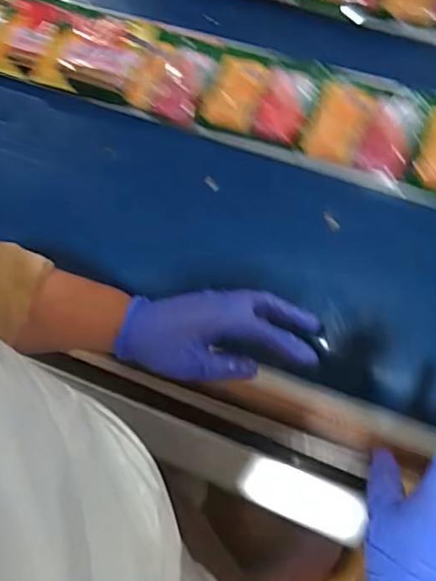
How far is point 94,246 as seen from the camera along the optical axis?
0.751 metres

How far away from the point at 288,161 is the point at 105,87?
0.273 m

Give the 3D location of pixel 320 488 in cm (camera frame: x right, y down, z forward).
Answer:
(10.8, 19.9, 59.3)

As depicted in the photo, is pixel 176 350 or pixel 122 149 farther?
pixel 122 149

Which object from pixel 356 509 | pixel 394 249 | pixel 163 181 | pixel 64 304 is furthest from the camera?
pixel 163 181

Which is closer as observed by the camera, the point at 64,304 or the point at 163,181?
the point at 64,304

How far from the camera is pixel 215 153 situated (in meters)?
0.710

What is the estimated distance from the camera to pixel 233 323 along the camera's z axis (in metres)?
0.489

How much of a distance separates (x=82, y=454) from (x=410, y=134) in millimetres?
530

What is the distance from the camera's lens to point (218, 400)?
65.6 cm

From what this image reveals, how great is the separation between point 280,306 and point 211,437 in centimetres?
19.5

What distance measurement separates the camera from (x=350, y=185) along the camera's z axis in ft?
2.208

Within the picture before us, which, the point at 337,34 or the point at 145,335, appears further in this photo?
the point at 337,34

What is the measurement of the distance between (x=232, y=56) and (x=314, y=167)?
0.195 metres

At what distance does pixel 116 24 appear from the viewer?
2.455 feet

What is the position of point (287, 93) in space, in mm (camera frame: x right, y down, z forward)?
(92, -262, 691)

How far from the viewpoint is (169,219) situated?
73.7 centimetres

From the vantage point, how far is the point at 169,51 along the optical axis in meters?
0.728

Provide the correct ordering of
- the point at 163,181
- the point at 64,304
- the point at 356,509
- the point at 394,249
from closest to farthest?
the point at 64,304, the point at 356,509, the point at 394,249, the point at 163,181

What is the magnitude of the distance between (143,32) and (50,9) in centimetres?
14.9

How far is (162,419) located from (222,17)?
552mm

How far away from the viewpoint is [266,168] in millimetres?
697

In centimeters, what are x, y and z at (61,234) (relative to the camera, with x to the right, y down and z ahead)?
(-20.9, -8.1, 75.9)
